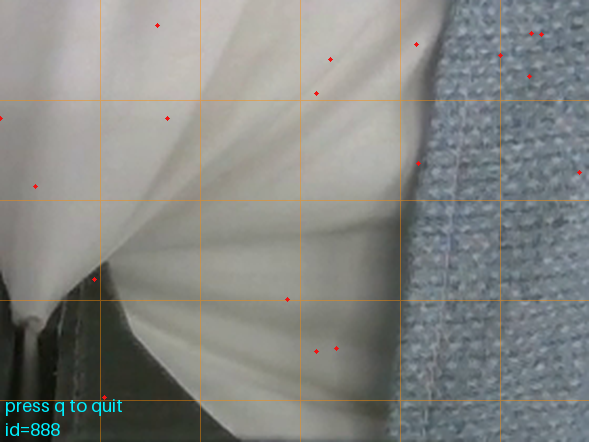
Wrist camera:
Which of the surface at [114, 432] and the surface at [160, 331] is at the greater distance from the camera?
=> surface at [160, 331]
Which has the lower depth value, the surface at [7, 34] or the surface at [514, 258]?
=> surface at [7, 34]
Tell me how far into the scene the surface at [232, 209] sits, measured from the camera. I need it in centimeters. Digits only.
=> 13.6
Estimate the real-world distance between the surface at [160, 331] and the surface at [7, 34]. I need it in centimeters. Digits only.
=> 5.0
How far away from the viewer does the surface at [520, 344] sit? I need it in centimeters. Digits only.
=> 14.8
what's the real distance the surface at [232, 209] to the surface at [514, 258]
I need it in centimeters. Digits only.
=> 4.2
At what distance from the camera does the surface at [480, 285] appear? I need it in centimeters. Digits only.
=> 14.4
